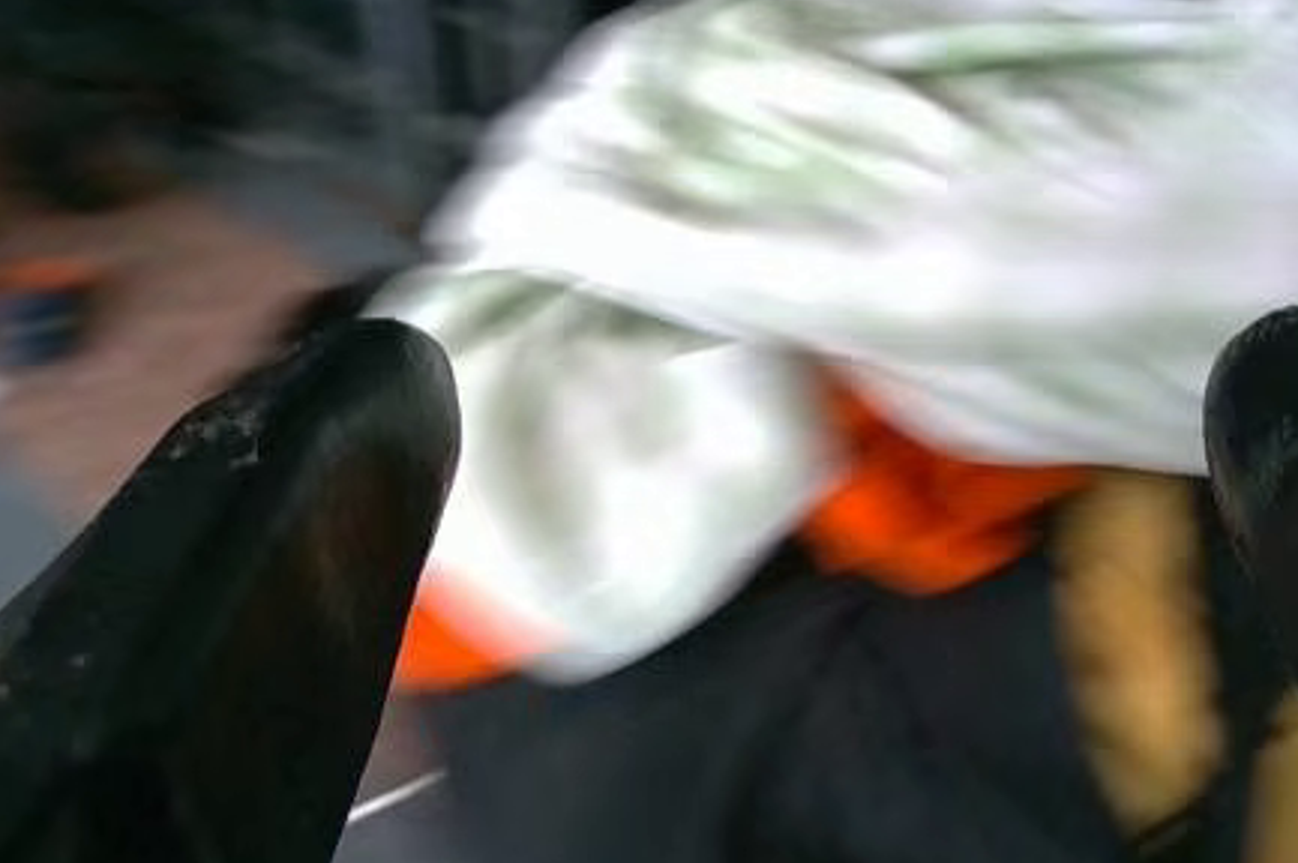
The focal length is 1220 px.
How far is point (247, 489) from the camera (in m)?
0.07
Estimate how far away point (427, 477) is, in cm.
9.8
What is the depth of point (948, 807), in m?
0.27
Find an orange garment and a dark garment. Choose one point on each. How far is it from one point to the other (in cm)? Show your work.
Orange garment: pixel (918, 519), depth: about 29.0 cm
Dark garment: pixel (819, 819), depth: about 26.6 cm
Offset in the image plane: about 6.6 cm
Depth offset = 29.0 - 26.6 = 2.4 cm
Total distance = sqrt(offset in the image plane^2 + depth offset^2) = sqrt(6.6^2 + 2.4^2) = 7.0 cm
